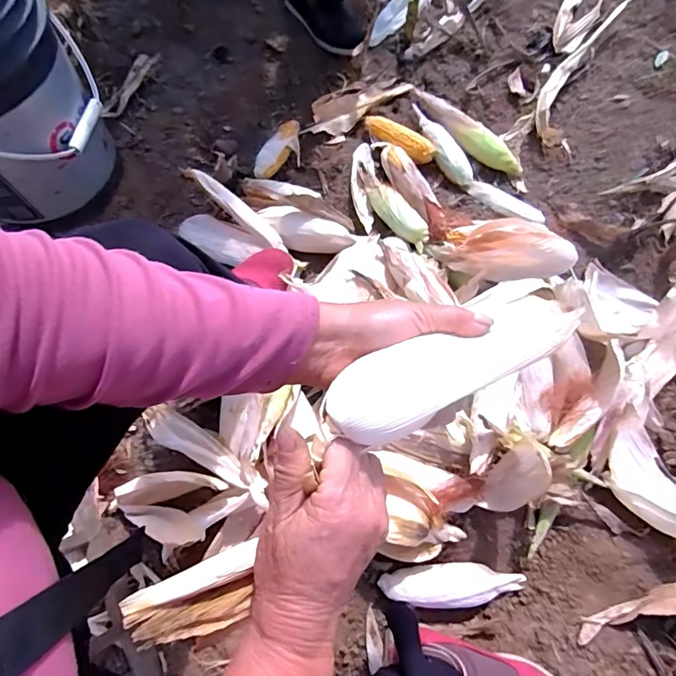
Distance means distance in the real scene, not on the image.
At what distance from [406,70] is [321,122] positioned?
275 mm

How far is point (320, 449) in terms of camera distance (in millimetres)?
281

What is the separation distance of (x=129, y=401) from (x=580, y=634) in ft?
2.364

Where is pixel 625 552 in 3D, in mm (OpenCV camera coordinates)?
(444, 331, 709)

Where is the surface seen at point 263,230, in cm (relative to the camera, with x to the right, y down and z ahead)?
(-13.5, -19.3, 82.7)

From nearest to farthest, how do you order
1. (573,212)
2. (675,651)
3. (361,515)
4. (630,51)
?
(361,515) < (675,651) < (573,212) < (630,51)

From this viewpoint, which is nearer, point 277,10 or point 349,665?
point 349,665

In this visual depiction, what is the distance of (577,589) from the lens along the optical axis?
0.701 m

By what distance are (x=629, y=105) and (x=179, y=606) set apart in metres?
1.243

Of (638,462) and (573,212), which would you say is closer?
(638,462)

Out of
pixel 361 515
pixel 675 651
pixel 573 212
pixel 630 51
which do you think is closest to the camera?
pixel 361 515

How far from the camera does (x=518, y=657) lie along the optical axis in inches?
26.41

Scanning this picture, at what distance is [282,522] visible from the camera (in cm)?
27.1

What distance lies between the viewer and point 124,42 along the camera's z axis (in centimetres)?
105.6

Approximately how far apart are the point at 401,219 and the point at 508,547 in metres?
0.594

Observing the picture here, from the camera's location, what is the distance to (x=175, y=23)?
1.071m

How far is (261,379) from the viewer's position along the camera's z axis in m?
0.312

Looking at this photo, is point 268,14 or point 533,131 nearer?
point 533,131

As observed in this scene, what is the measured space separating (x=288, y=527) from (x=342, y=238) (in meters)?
0.642

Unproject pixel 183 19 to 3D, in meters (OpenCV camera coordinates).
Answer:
(-0.361, -0.744, 1.074)

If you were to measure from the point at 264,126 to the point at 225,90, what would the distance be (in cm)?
12.8

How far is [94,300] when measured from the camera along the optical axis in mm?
256

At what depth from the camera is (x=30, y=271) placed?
24.9cm
